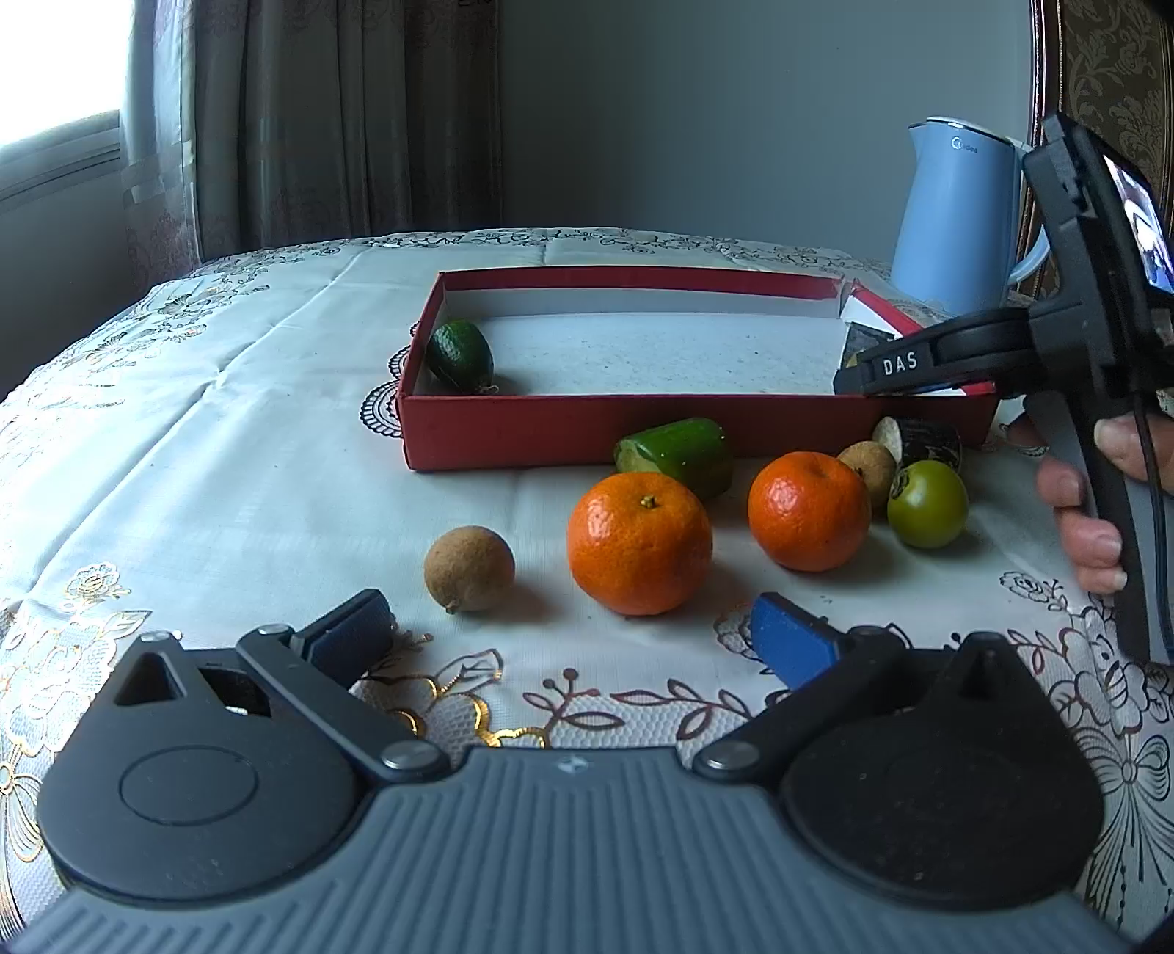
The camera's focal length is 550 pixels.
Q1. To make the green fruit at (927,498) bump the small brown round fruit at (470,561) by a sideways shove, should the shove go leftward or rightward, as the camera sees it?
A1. leftward

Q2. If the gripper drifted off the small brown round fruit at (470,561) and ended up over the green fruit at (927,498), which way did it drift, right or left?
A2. right

